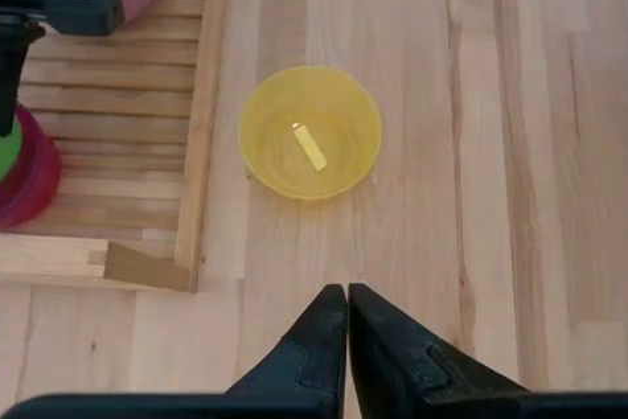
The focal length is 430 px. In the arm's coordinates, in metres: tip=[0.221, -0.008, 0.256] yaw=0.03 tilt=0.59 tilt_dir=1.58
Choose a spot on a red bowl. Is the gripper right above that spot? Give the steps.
Red bowl: at (16, 188)
Going straight down, the gripper lands at: (316, 322)
Gap right in the picture ≈ -0.240 m
Gap up in the picture ≈ 0.102 m
Picture right, in the arm's axes = (cos(yaw), sin(yaw)) = (cos(0.03), sin(0.03)) = (1.000, 0.030)
Picture up, in the arm's axes = (-sin(yaw), cos(yaw)) = (-0.030, 1.000)
Move = gap right × picture right + gap up × picture up = -0.240 × (1.000, 0.030) + 0.102 × (-0.030, 1.000) = (-0.243, 0.095) m
Target = tip + move = (0.221, -0.008) + (-0.243, 0.095) = (-0.022, 0.087) m
Distance to move = √((-0.243)² + 0.095²) = 0.261 m
Lined up (within 0.02 m)? 0.261 ≥ 0.02, so no
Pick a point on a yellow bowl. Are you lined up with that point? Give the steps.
Yellow bowl: at (312, 132)
Going straight down, the gripper lands at: (316, 322)
Gap right in the picture ≈ -0.004 m
Gap up in the picture ≈ 0.173 m
Picture right, in the arm's axes = (cos(yaw), sin(yaw)) = (cos(0.03), sin(0.03)) = (1.000, 0.030)
Picture up, in the arm's axes = (-sin(yaw), cos(yaw)) = (-0.030, 1.000)
Move = gap right × picture right + gap up × picture up = -0.004 × (1.000, 0.030) + 0.173 × (-0.030, 1.000) = (-0.009, 0.173) m
Target = tip + move = (0.221, -0.008) + (-0.009, 0.173) = (0.212, 0.165) m
Distance to move = √((-0.009)² + 0.173²) = 0.173 m
Lined up (within 0.02 m)? 0.173 ≥ 0.02, so no
